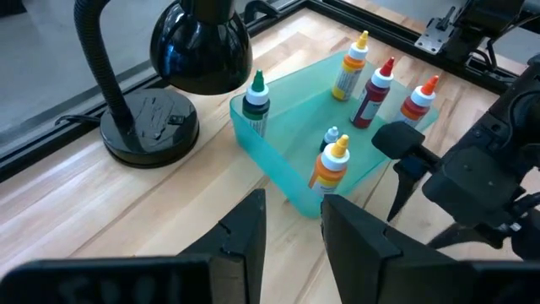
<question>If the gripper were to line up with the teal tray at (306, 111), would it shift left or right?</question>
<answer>Right.</answer>
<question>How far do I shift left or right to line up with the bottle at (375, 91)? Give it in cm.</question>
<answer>13.8 cm to the right.</answer>
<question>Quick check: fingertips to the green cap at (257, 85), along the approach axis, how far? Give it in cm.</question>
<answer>Roughly 24.0 cm.</answer>
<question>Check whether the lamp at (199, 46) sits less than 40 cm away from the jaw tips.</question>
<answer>Yes.</answer>
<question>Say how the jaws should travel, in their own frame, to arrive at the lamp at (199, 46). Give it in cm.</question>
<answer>8.9 cm to the left, 6.4 cm up and 21.9 cm forward.</answer>
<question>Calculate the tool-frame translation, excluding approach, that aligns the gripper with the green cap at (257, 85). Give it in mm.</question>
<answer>29 mm to the left and 21 mm up.</answer>
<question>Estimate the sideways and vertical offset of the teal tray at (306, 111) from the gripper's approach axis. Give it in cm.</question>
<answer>4.5 cm to the right and 3.1 cm down.</answer>
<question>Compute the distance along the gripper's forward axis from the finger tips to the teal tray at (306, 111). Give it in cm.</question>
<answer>Roughly 35.4 cm.</answer>
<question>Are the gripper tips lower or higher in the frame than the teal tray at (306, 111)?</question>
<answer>Lower.</answer>
